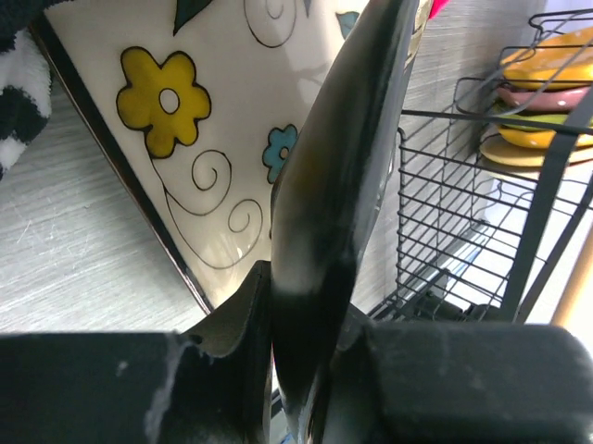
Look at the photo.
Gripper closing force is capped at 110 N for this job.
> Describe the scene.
Black gripper fingers reach over a cream panel decorated with flowers and swirls on a grey, wood-grained surface. A black wire rack stands to the right, with a stack of colourful dishes behind its wires. Part of a black and white fabric shows at the left edge.
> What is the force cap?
The gripper's closing force is capped at 110 N.
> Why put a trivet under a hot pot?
To protect the table from heat
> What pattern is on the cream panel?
Flowers and curling swirls
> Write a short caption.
A black gripper hovers over a flower-decorated cream panel beside a wire rack.
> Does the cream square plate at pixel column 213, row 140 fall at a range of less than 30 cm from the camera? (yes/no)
Yes.
